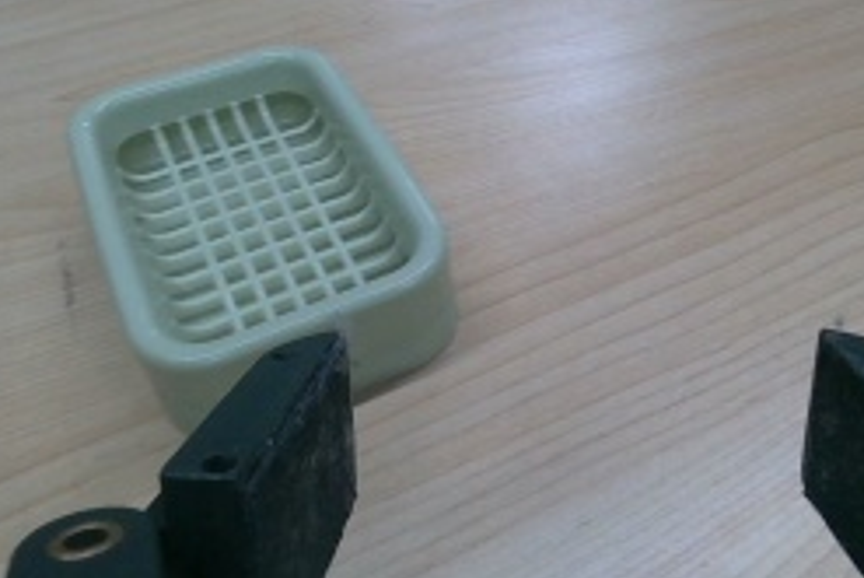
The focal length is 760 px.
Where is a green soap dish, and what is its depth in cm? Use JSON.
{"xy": [260, 211], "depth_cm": 22.8}
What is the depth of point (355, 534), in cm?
18.5
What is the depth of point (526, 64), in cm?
30.3
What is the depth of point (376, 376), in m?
0.21
